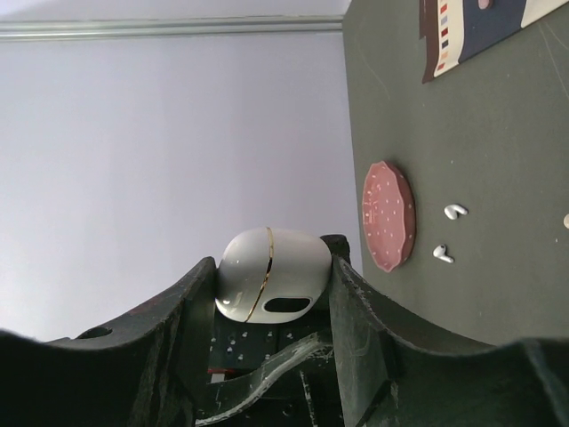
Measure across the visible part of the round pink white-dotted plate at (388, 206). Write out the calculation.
Actual size ≈ 19.0 cm
Opposite edges: (388, 163), (388, 271)
Apparent size = 271 - 163 = 108 px
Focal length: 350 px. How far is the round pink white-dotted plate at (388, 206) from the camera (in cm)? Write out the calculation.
Depth = focal length * actual size / apparent size = 350 * 19.0 / 108 = 61.6 cm
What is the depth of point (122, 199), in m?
0.84
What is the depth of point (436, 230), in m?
0.48
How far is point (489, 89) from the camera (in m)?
0.36
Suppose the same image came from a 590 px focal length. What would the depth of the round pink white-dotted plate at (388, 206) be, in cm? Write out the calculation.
Depth = focal length * actual size / apparent size = 590 * 19.0 / 108 = 103.8 cm
